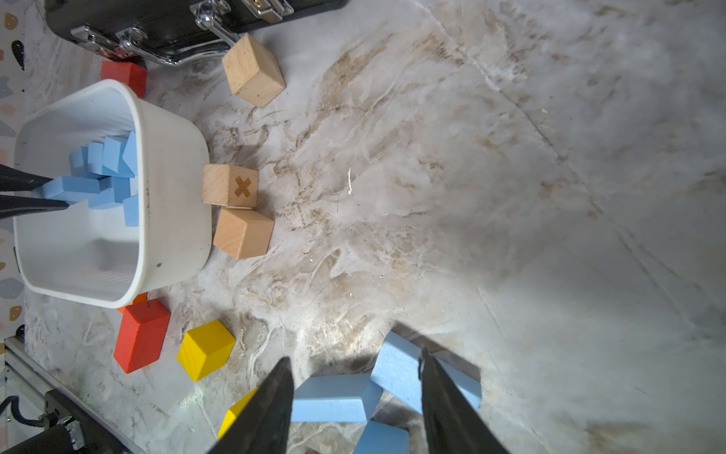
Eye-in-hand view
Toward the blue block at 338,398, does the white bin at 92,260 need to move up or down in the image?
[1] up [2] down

2

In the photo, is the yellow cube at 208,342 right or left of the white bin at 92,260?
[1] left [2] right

2

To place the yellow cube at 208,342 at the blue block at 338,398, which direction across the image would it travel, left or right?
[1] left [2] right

2

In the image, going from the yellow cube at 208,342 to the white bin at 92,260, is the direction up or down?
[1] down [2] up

2

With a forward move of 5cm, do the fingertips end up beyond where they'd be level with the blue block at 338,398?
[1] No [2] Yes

2

